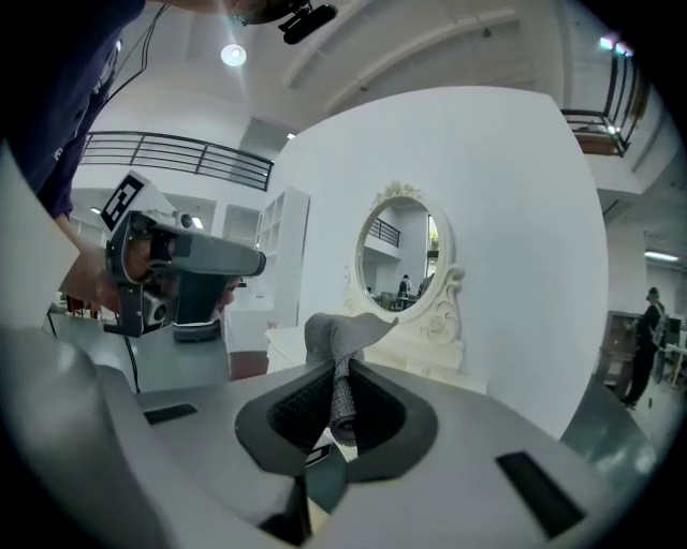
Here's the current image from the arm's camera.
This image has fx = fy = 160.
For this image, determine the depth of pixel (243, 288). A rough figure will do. Roughly 2.2 m
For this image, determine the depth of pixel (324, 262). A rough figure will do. Roughly 1.2 m
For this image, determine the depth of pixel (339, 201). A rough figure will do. Roughly 1.1 m
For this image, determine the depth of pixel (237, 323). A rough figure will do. Roughly 1.1 m
